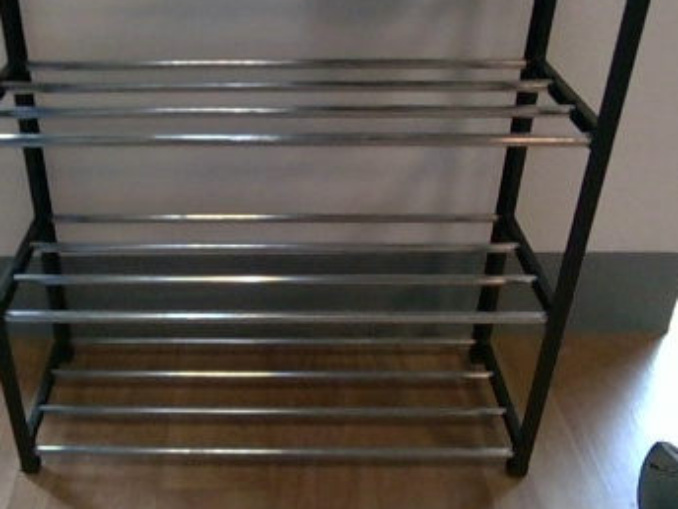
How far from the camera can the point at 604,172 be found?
0.583 metres

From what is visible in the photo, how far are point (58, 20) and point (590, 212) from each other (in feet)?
1.564

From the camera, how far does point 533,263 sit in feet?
2.484

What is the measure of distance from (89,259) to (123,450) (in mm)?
238

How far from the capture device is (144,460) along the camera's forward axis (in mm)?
754

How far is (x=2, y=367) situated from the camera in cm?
67.2

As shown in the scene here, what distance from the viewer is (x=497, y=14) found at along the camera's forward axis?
72.5 centimetres

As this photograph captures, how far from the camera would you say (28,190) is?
31.96 inches

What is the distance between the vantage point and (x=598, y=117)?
1.868ft

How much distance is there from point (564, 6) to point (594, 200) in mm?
228

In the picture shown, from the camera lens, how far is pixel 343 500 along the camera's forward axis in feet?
2.393

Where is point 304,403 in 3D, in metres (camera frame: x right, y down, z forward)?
(-0.038, 0.161, 0.847)

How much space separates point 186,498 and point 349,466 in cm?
16.2

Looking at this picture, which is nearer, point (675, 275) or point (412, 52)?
point (412, 52)

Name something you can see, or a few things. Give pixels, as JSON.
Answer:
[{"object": "rack", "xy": [271, 117]}]

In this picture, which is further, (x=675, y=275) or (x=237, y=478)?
(x=675, y=275)

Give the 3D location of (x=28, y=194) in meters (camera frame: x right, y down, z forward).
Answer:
(-0.332, -0.065, 0.814)
